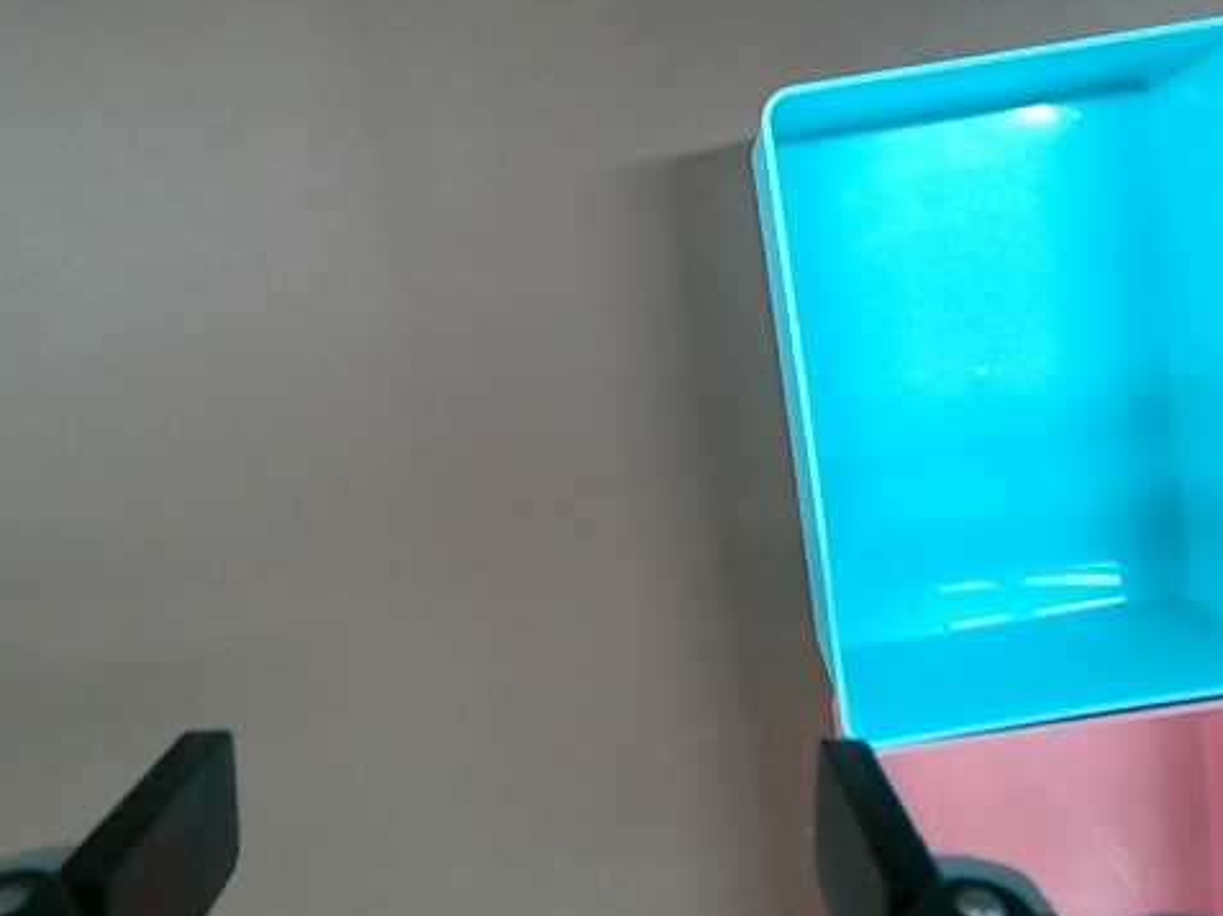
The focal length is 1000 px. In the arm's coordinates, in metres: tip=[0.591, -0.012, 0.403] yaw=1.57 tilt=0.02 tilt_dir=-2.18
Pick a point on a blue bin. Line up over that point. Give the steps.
Blue bin: at (793, 398)
Going straight down, the gripper lands at: (588, 431)
Offset right in the picture ≈ 0.105 m
Offset up in the picture ≈ 0.023 m
Picture right, in the arm's axes = (cos(yaw), sin(yaw)) = (cos(1.57), sin(1.57)) = (0.001, 1.000)
Picture up, in the arm's axes = (-sin(yaw), cos(yaw)) = (-1.000, 0.001)
Move = offset right × picture right + offset up × picture up = 0.105 × (0.001, 1.000) + 0.023 × (-1.000, 0.001) = (-0.023, 0.105) m
Target = tip + move = (0.591, -0.012) + (-0.023, 0.105) = (0.568, 0.093) m
Length of the move = √((-0.023)² + 0.105²) = 0.107 m
Lined up to begin with (within 0.02 m)? 0.107 ≥ 0.02, so no
